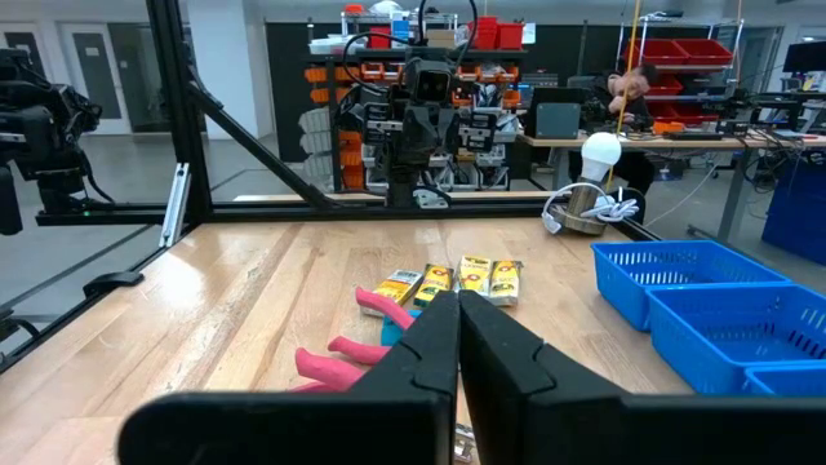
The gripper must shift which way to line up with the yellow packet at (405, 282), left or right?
left
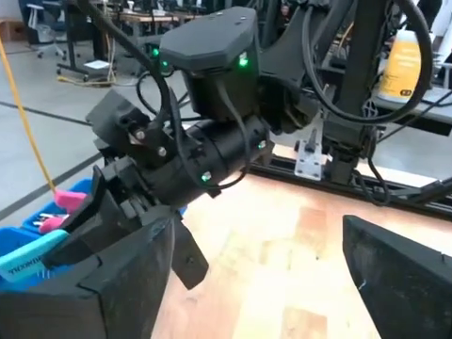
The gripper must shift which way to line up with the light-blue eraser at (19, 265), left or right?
left
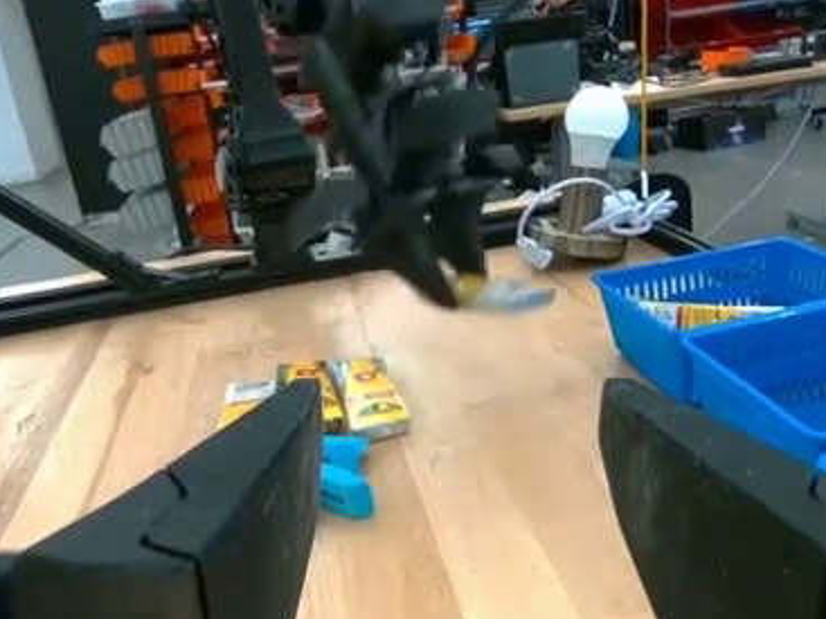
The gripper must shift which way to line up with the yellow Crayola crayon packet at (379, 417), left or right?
left
